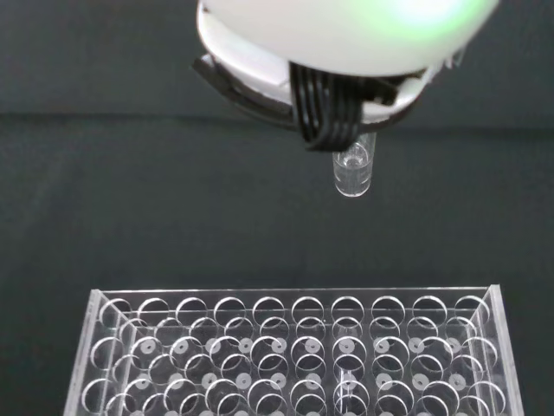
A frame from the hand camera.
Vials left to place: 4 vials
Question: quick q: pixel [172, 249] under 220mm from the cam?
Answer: no

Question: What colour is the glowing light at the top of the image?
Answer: The light is green.

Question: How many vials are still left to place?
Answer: 4 vials

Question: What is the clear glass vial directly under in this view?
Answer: It's just under the white rounded robot part with the black ribbed piece.

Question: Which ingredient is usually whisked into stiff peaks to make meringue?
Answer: Egg whites

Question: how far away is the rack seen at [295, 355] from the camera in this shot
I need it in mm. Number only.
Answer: 363

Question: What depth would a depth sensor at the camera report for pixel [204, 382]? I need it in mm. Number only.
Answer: 357

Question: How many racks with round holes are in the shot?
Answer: Just one

